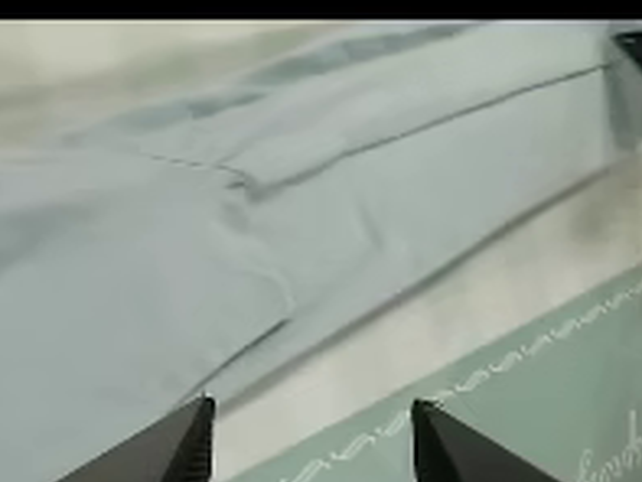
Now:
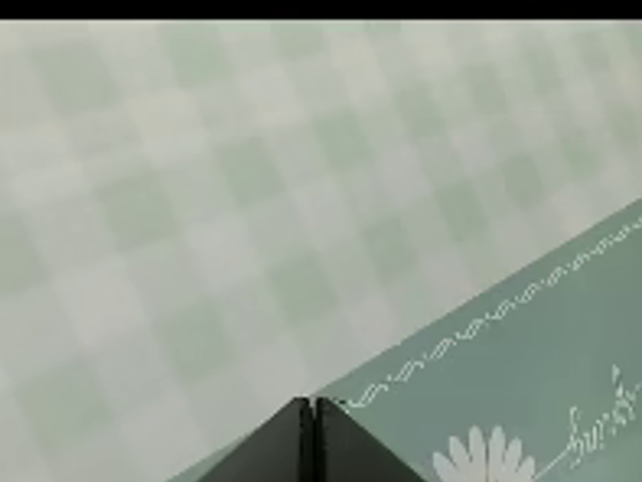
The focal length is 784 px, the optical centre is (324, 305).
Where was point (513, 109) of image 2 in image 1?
[581, 131]
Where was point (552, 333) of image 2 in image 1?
[580, 372]
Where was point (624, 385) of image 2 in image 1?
[636, 430]
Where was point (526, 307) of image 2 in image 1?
[561, 343]
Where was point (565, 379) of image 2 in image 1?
[584, 420]
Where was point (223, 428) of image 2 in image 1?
[252, 448]
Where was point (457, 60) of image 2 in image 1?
[537, 71]
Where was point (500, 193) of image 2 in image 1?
[555, 220]
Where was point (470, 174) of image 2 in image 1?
[530, 197]
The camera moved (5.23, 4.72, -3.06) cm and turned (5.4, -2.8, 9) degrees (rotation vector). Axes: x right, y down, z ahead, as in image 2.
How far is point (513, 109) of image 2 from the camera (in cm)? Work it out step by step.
Same point in image 1: (581, 131)
Lens distortion: small
Without the rotation = (581, 131) rotated by (-5.4, 2.8, -9) degrees = (594, 164)
Disparity in x = 594 - 513 = 81 px
Pixels from centre = 594 - 324 = 270 px
Depth = (focal length * move right - pixels from centre * move ahead) / disparity = (784 * 5.23 - 270 * (-3.06)) / 81 = (4100.32 - (-826.2)) / 81 = 4926.52 / 81 = 60.8 cm
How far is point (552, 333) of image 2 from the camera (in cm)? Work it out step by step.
Same point in image 1: (580, 372)
Lens distortion: small
Without the rotation = (580, 372) rotated by (-5.4, 2.8, -9) degrees = (639, 403)
Disparity in x = 639 - 552 = 87 px
Pixels from centre = 639 - 324 = 315 px
Depth = (focal length * move right - pixels from centre * move ahead) / disparity = (784 * 5.23 - 315 * (-3.06)) / 87 = (4100.32 - (-963.9)) / 87 = 5064.22 / 87 = 58.2 cm
